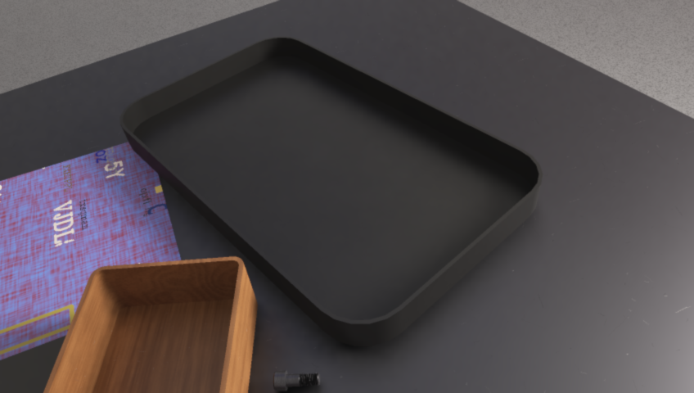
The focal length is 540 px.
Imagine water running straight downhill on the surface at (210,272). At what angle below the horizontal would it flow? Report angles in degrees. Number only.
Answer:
90
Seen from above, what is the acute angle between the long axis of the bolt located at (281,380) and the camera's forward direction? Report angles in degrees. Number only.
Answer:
86
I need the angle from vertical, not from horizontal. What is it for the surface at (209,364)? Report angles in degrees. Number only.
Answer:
90
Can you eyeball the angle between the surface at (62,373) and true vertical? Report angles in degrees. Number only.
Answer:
0
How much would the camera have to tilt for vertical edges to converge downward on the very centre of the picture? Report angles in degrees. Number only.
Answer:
46
